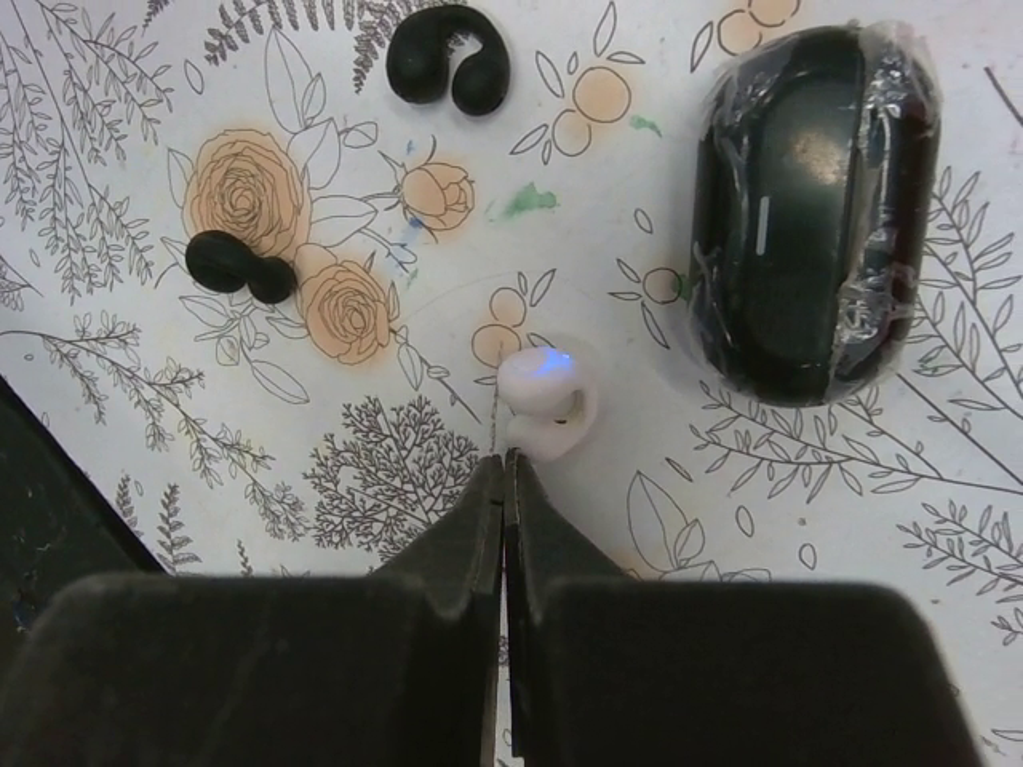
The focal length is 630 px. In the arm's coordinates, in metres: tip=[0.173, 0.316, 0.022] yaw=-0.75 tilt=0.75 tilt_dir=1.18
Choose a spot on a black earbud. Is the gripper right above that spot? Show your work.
Black earbud: pixel (417, 55)
Going straight down, the gripper lands at: (519, 459)
Gap right in the picture ≈ -0.019 m
Gap up in the picture ≈ 0.092 m
Picture right, in the arm's axes = (cos(yaw), sin(yaw)) = (cos(-0.75), sin(-0.75)) = (0.732, -0.682)
Picture up, in the arm's axes = (-sin(yaw), cos(yaw)) = (0.682, 0.732)
Move = gap right × picture right + gap up × picture up = -0.019 × (0.732, -0.682) + 0.092 × (0.682, 0.732) = (0.049, 0.080) m
Goal = tip + move = (0.173, 0.316) + (0.049, 0.080) = (0.222, 0.396) m
Distance to move = √(0.049² + 0.080²) = 0.094 m
Lined up (within 0.02 m)? 0.094 ≥ 0.02, so no
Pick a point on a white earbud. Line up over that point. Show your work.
White earbud: pixel (545, 384)
Going straight down, the gripper lands at: (519, 459)
Gap right in the picture ≈ 0.009 m
Gap up in the picture ≈ 0.022 m
Picture right, in the arm's axes = (cos(yaw), sin(yaw)) = (cos(-0.75), sin(-0.75)) = (0.732, -0.682)
Picture up, in the arm's axes = (-sin(yaw), cos(yaw)) = (0.682, 0.732)
Move = gap right × picture right + gap up × picture up = 0.009 × (0.732, -0.682) + 0.022 × (0.682, 0.732) = (0.022, 0.010) m
Goal = tip + move = (0.173, 0.316) + (0.022, 0.010) = (0.195, 0.326) m
Distance to move = √(0.022² + 0.010²) = 0.024 m
Lined up before moving (within 0.02 m)? 0.024 ≥ 0.02, so no
